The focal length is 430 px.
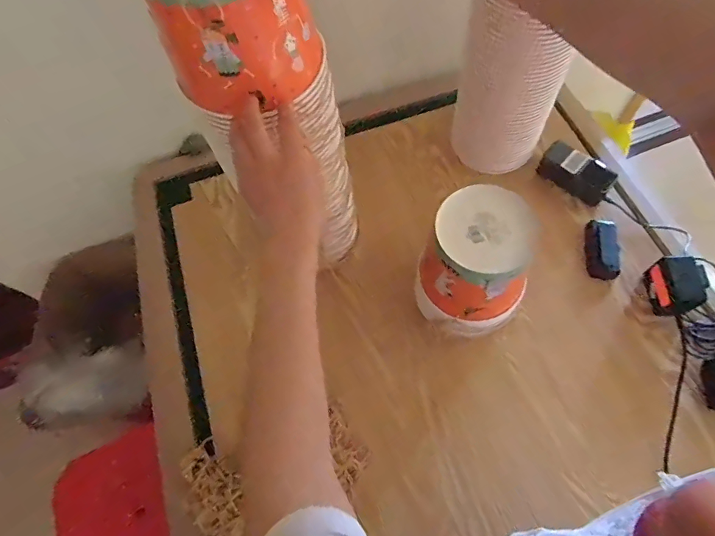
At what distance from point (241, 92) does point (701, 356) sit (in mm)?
717

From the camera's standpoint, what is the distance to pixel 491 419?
62.4 cm

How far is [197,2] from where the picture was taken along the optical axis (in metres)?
0.339

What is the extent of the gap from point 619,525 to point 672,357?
0.398 meters

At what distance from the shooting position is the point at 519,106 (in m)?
0.717

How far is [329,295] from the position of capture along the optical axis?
0.707 meters

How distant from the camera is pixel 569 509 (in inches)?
21.96

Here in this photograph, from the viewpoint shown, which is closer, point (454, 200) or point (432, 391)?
point (454, 200)

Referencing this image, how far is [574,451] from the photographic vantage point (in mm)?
589

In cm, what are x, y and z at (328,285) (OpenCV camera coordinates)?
(-4.6, 2.9, 71.1)

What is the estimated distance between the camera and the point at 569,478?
22.63 inches

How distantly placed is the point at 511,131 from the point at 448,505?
0.617 m

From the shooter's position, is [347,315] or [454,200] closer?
[454,200]

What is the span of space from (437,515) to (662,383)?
1.253 feet

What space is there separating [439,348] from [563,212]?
31.5cm

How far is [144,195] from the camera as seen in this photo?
32.65 inches

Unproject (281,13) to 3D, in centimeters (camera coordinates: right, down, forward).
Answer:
(-6.3, -21.6, 36.7)

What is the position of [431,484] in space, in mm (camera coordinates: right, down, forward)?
(105, 306, 597)

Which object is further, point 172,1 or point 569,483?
point 569,483

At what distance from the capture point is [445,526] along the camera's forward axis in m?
0.571

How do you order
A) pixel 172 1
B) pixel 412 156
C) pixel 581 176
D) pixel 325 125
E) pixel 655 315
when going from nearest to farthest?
pixel 172 1 → pixel 325 125 → pixel 655 315 → pixel 581 176 → pixel 412 156

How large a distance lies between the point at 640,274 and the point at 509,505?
42.2 centimetres

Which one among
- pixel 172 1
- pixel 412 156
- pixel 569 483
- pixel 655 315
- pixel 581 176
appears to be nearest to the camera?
pixel 172 1
